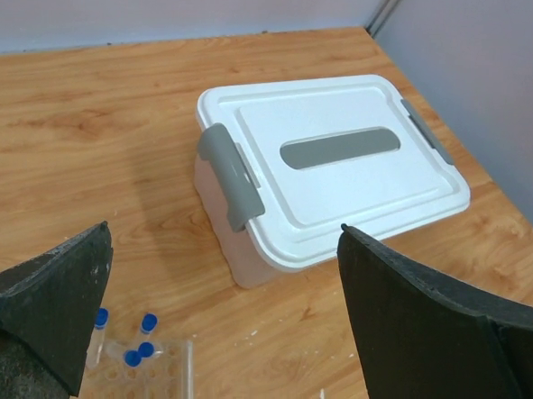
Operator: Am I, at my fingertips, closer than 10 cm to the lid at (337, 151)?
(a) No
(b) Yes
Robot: a
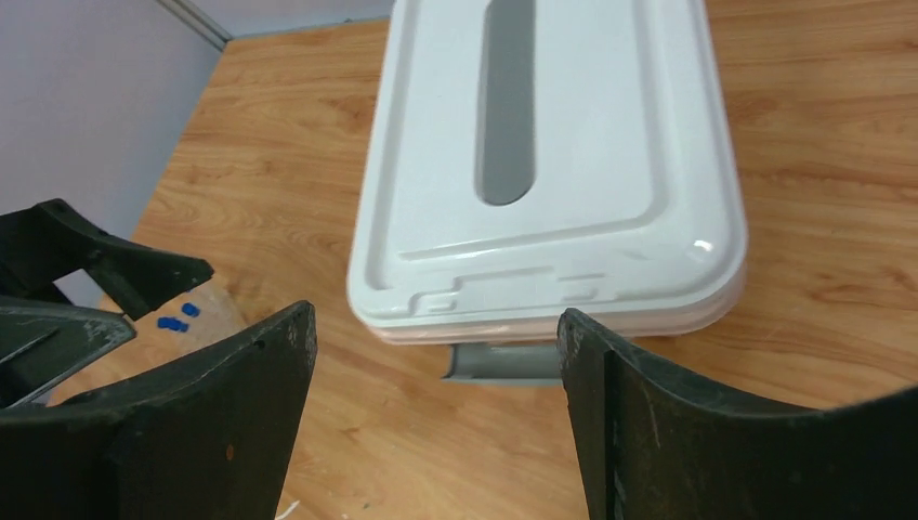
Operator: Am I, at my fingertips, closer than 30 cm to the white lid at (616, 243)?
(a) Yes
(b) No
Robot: a
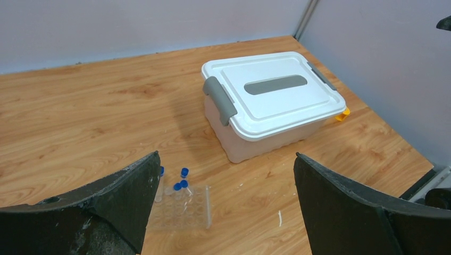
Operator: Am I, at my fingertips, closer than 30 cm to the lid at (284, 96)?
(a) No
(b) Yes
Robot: a
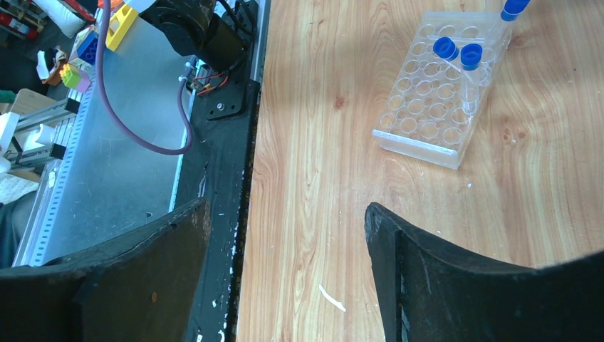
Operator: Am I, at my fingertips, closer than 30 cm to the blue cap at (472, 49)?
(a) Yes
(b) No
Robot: a
